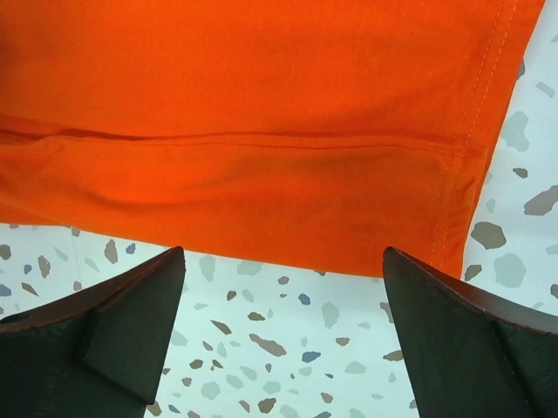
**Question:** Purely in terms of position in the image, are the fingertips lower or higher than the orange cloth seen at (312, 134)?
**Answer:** lower

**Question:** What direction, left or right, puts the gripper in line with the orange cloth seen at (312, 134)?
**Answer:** right

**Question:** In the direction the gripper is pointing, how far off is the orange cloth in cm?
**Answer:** 9.0

